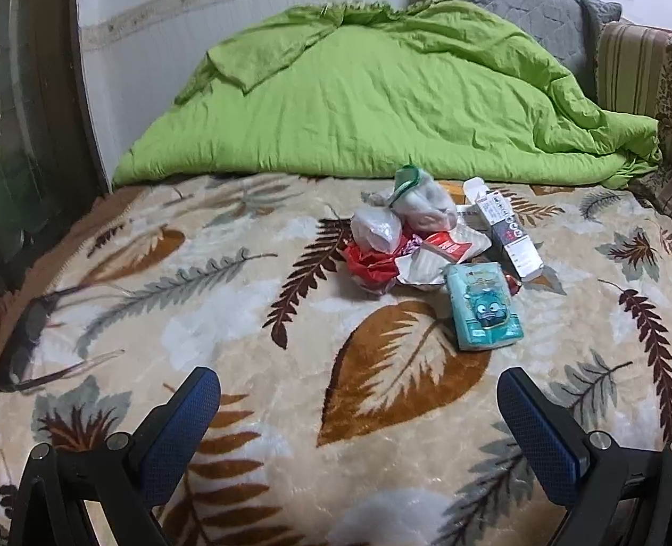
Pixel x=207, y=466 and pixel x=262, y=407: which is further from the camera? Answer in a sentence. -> Looking at pixel x=207, y=466 and pixel x=262, y=407, the one further back is pixel x=262, y=407.
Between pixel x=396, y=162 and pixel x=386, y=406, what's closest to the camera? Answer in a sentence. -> Of pixel x=396, y=162 and pixel x=386, y=406, nearest the camera position is pixel x=386, y=406.
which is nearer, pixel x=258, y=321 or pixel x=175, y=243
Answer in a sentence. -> When pixel x=258, y=321 and pixel x=175, y=243 are compared by distance to the camera, the closer is pixel x=258, y=321.
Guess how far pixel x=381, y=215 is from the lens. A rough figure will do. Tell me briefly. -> Pixel x=381, y=215 has a depth from the camera of 0.31 m.
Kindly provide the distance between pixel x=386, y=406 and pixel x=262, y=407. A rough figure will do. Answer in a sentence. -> The direct distance between pixel x=386, y=406 and pixel x=262, y=407 works out to 0.09 m.
